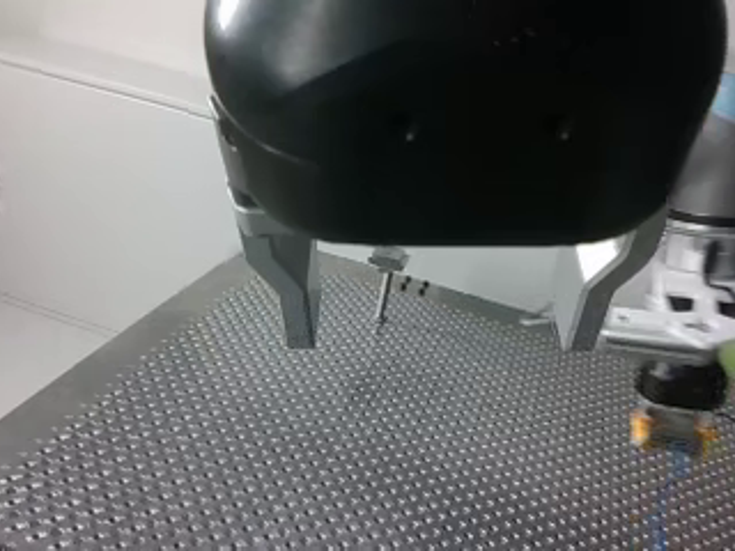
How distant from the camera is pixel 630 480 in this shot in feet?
2.39

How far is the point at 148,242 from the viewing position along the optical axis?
1.81 meters

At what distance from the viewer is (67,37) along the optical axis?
1.87 m

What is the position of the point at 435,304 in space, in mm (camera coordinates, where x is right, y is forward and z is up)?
(100, 1020, -42)

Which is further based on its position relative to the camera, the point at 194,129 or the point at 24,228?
the point at 24,228

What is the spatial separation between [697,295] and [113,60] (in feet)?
5.43

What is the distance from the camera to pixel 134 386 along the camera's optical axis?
735mm

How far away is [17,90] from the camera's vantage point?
172.9 cm

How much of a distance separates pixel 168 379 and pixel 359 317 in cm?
28.3

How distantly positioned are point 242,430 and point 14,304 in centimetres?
162.2

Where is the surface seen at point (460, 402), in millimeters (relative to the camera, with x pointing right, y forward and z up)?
(108, 805, -149)

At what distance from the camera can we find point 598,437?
790 mm

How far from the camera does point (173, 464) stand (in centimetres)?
64.4

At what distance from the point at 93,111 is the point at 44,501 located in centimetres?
130.4

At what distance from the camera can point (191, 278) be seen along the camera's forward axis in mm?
1818

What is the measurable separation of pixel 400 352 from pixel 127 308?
4.118 ft

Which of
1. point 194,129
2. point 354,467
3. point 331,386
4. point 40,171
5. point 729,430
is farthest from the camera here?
point 40,171

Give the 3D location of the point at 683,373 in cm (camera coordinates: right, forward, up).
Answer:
(26.5, 57.7, -8.2)

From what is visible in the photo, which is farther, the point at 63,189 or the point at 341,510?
the point at 63,189

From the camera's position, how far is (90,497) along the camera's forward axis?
0.59m

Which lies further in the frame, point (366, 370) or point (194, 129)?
point (194, 129)

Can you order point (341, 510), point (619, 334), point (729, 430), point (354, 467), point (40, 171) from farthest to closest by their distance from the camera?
1. point (40, 171)
2. point (729, 430)
3. point (354, 467)
4. point (341, 510)
5. point (619, 334)

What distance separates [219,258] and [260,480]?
1177 millimetres
